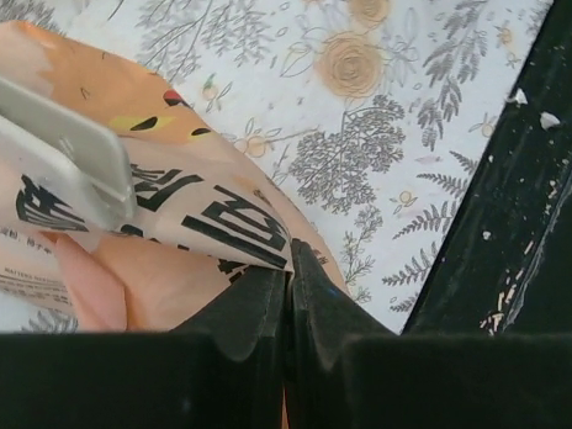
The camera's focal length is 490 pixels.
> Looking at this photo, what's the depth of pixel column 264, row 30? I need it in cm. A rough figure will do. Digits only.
29
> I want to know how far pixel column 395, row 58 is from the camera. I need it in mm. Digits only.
302
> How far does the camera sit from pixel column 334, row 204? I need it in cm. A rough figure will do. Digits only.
31
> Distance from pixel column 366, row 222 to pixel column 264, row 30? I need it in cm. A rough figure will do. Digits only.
14
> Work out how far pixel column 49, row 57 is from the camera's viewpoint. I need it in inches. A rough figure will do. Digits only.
7
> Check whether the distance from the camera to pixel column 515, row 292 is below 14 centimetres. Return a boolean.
False
